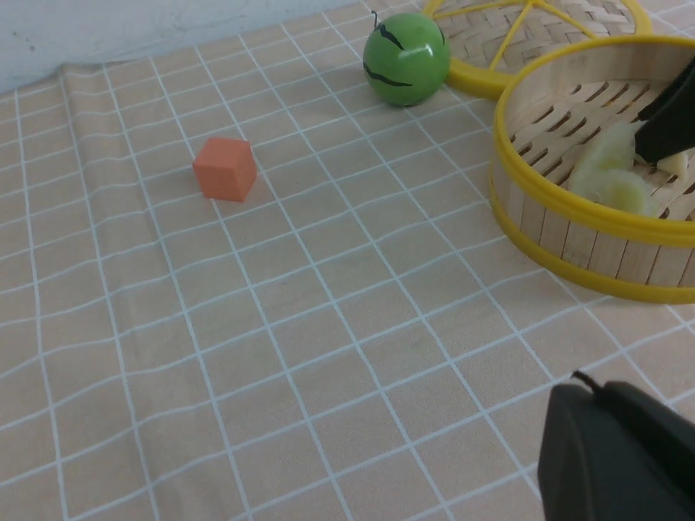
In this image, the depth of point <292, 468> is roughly 36.5cm.
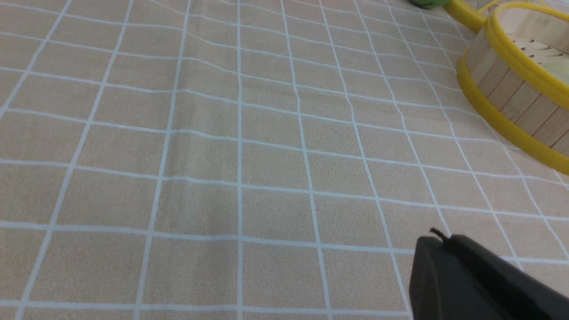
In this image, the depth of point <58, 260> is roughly 19.0cm.
